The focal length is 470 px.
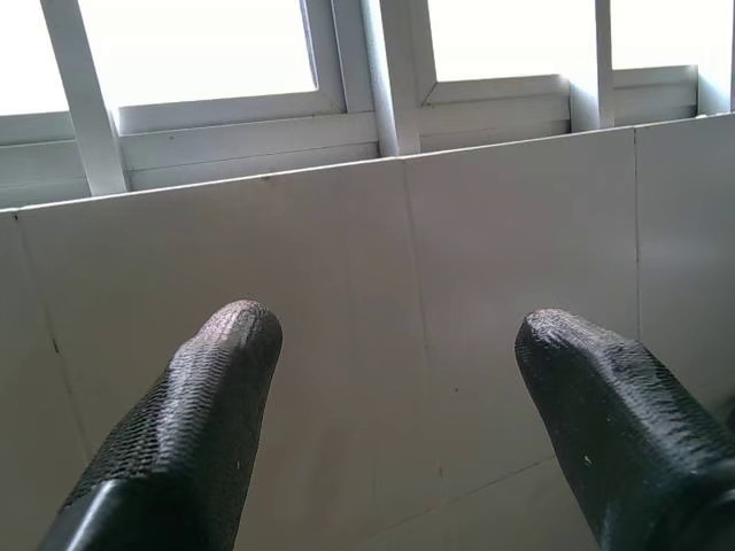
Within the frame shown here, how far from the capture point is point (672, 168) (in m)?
0.37

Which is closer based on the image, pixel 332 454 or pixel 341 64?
pixel 332 454

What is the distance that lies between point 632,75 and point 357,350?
0.40m

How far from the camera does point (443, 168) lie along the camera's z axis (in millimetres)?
288

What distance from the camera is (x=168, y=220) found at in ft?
0.76

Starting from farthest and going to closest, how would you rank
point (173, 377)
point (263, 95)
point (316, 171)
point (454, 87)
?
point (454, 87), point (263, 95), point (316, 171), point (173, 377)

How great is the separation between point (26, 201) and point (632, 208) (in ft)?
1.36

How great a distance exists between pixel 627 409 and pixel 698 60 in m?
0.57

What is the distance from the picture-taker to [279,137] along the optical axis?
32.9cm

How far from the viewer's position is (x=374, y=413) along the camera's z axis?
29.7cm

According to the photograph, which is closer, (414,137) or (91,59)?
(91,59)

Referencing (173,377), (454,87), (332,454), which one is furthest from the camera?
(454,87)

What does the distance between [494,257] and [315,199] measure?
0.13m

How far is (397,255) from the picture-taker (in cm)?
28.4

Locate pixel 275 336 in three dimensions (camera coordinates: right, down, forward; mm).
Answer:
(-21, 13, 100)

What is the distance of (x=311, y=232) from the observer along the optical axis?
0.26 m

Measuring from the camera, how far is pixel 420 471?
0.32 meters

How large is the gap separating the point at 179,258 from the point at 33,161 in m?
0.13

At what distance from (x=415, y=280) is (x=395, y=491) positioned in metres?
0.14

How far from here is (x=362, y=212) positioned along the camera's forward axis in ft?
0.89

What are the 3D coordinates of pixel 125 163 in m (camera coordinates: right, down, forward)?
(-0.153, -0.070, 0.290)

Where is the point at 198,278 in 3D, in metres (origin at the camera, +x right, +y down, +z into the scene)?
(-0.090, 0.002, 0.242)

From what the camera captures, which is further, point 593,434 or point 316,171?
point 316,171
